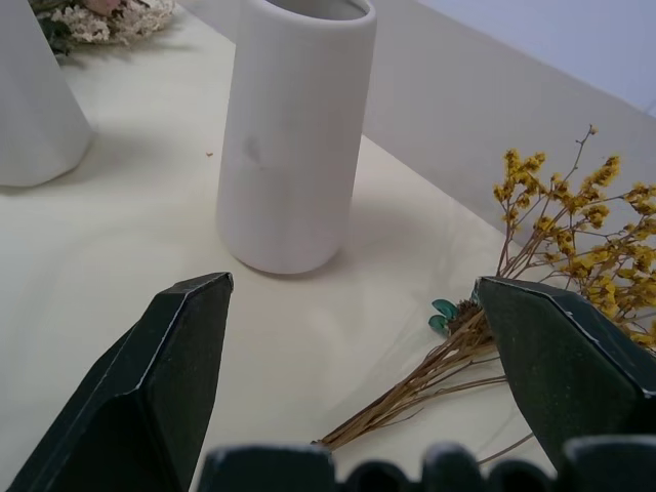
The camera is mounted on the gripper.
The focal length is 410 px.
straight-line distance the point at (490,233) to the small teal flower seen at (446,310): 0.10 m.
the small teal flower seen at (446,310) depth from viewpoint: 0.25 m.
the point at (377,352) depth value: 0.22 m.
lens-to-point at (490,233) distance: 0.32 m.
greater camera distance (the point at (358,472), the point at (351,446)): The point at (351,446).
